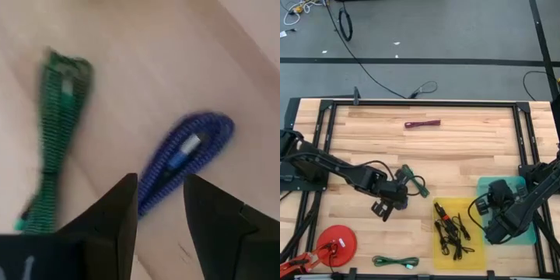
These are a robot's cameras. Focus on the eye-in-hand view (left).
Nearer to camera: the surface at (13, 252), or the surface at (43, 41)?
the surface at (13, 252)
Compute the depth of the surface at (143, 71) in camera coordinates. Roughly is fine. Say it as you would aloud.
seventeen centimetres
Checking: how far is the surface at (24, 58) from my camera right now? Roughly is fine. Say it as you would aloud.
nineteen centimetres
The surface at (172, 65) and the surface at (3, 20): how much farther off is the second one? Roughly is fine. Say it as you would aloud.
four centimetres
